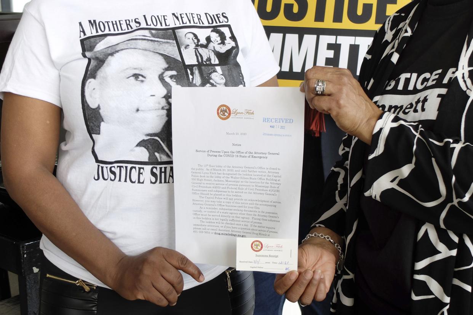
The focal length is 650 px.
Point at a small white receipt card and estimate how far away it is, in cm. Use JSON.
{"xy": [267, 254], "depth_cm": 95.8}
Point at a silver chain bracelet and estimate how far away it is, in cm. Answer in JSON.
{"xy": [334, 244], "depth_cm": 110.6}
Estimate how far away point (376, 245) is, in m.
1.017
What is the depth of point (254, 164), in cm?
97.6
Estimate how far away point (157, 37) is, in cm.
105.9
